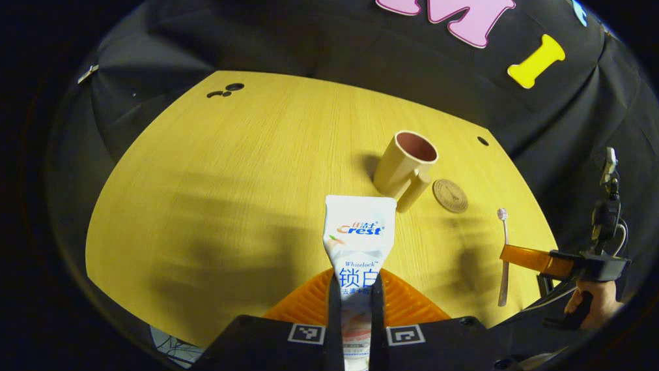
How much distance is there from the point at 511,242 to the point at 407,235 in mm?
294

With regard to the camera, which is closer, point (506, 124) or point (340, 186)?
point (340, 186)

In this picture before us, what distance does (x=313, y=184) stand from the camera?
33.0 cm

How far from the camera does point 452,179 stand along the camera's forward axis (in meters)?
0.41

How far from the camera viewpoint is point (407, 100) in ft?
2.04

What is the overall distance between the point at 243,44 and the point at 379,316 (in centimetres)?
69.0

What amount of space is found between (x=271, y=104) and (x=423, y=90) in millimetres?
476

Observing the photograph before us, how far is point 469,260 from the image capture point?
0.935 feet

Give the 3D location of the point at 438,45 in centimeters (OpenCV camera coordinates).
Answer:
(28.4, -44.2, 39.3)

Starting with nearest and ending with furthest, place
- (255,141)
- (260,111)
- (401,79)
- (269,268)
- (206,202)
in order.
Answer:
(269,268), (206,202), (255,141), (260,111), (401,79)

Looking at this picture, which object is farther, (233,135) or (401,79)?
(401,79)

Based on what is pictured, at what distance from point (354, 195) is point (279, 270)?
6.89 inches

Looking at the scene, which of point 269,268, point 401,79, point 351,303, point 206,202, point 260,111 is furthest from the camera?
point 401,79

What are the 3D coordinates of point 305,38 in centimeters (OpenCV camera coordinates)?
(-8.4, -44.6, 42.8)

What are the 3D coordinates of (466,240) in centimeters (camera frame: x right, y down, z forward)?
(24.8, 11.9, 31.1)

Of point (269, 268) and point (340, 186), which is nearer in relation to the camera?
point (269, 268)

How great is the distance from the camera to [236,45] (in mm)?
429

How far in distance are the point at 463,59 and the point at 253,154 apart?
0.63 meters

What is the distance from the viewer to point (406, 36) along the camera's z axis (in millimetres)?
391

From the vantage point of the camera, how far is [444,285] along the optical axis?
0.823 ft

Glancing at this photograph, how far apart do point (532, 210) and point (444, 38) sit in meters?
0.64

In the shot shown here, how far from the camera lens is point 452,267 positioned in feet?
0.90

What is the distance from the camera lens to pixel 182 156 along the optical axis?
1.003ft
